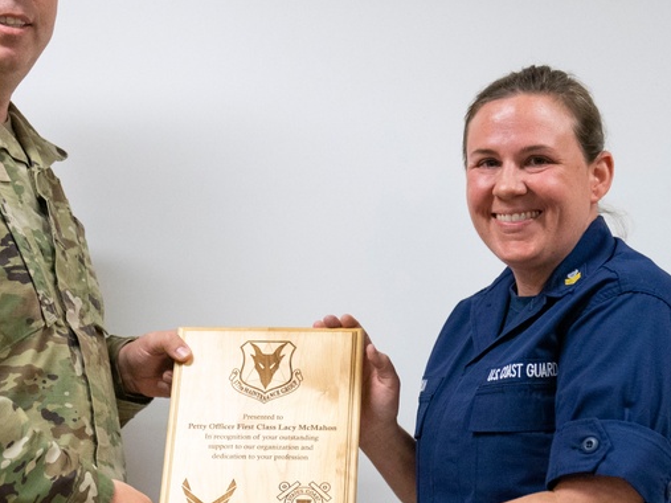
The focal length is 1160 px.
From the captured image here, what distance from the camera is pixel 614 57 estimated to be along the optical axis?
2.32 metres

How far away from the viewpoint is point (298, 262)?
2.24m

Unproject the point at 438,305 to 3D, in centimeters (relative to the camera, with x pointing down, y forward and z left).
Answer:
(10, 227, -20)

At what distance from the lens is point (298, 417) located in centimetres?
175

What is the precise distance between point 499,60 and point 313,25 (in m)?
0.37

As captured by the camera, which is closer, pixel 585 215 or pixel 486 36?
pixel 585 215

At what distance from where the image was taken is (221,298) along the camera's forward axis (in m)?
2.22

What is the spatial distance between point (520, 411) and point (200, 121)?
92cm

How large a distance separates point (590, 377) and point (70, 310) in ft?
2.38

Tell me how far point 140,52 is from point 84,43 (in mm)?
111

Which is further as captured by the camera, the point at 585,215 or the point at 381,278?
the point at 381,278

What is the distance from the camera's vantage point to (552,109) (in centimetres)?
173

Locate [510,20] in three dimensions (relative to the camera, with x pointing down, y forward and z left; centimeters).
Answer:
(-45, 231, -34)

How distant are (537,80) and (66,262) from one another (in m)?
0.75

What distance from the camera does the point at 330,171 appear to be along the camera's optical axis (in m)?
2.25

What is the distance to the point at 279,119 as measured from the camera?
2249 millimetres

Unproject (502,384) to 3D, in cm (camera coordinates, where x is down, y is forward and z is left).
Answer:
(19, 166, -23)

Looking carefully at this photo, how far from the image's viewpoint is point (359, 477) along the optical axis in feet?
7.35

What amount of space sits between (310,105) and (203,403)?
72 cm

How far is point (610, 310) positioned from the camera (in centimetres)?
159

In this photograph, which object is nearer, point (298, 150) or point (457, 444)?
point (457, 444)
